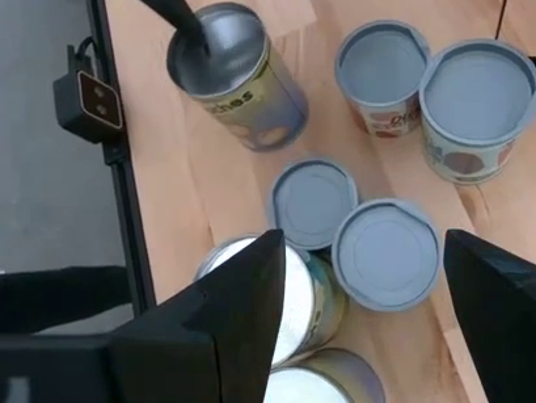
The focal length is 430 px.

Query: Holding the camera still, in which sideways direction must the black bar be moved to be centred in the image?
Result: Right
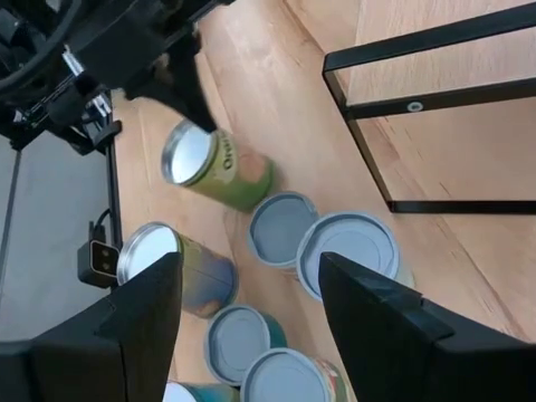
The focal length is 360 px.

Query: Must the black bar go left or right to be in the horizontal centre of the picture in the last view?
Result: Left
